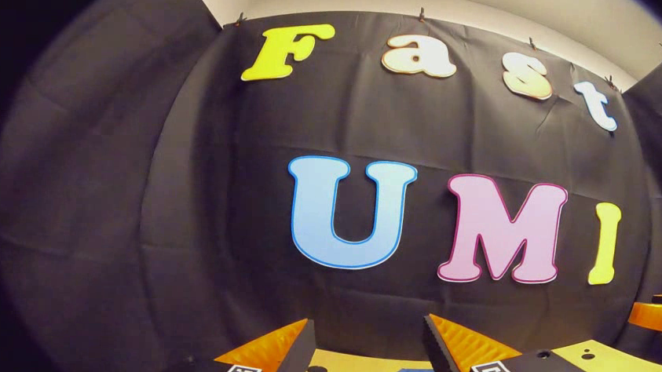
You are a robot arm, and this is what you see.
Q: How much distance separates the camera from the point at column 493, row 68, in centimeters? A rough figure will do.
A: 62
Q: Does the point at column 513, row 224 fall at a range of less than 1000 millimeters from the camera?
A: Yes.
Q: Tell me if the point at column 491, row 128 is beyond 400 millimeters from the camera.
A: Yes.
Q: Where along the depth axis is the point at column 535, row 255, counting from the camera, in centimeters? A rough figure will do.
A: 47
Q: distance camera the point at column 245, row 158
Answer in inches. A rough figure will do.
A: 28
